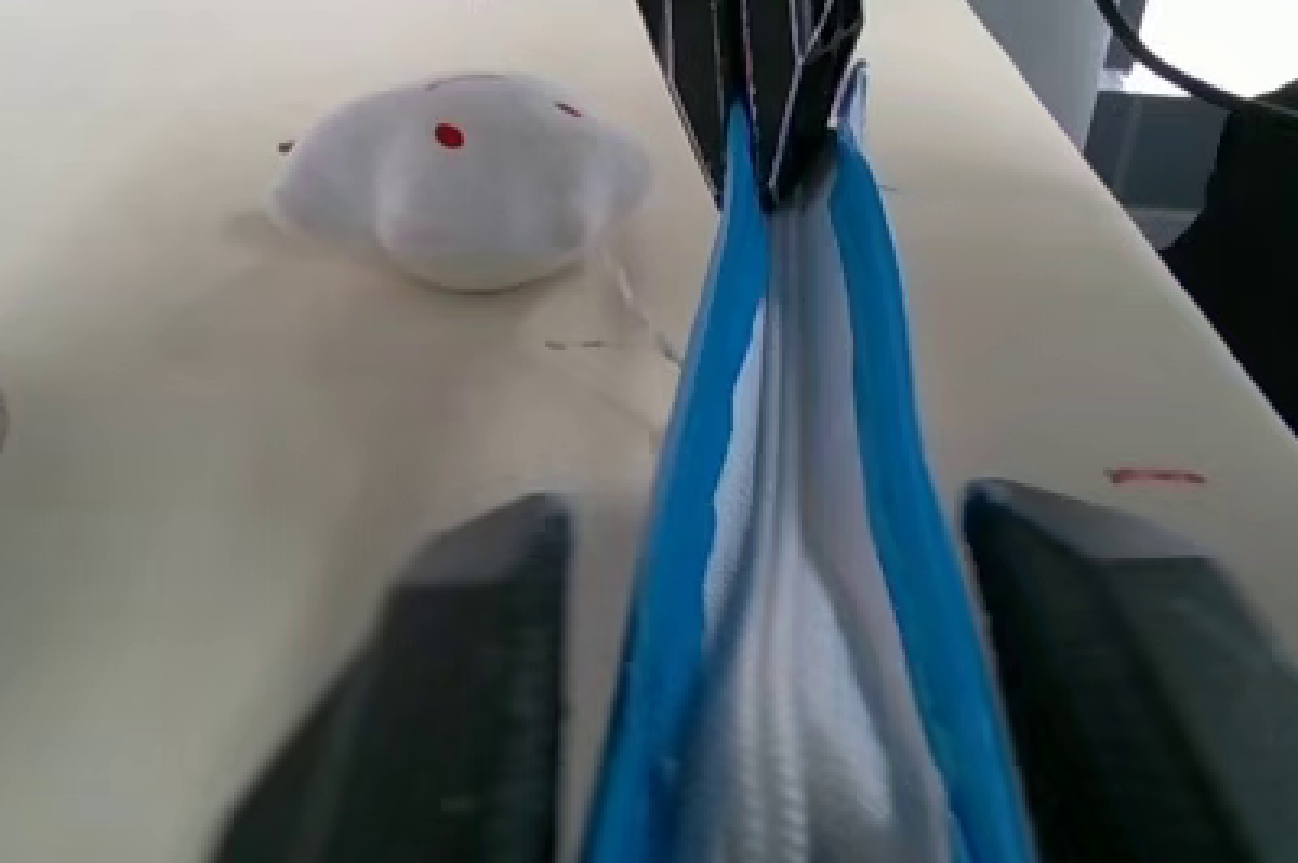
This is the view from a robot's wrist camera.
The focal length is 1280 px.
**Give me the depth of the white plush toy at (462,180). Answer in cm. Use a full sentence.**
Relative to the camera, the white plush toy at (462,180) sits at a depth of 29.6 cm.

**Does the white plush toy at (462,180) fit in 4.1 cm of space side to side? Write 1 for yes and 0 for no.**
0

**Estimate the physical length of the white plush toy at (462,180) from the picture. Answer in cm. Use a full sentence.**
From one end to the other, the white plush toy at (462,180) is roughly 9.0 cm.

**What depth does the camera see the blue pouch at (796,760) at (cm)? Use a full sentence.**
The range from the camera to the blue pouch at (796,760) is 7.9 cm.

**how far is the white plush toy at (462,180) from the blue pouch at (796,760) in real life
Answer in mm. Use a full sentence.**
The white plush toy at (462,180) lies at a distance from the blue pouch at (796,760) of about 236 mm.

